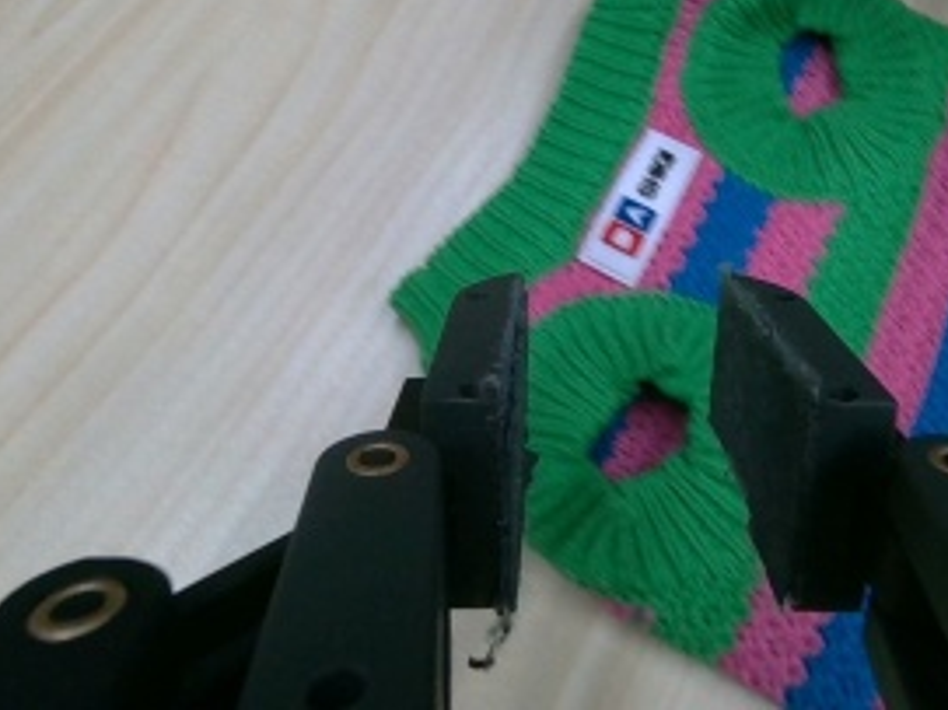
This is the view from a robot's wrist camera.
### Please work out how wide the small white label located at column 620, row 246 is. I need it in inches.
0.6

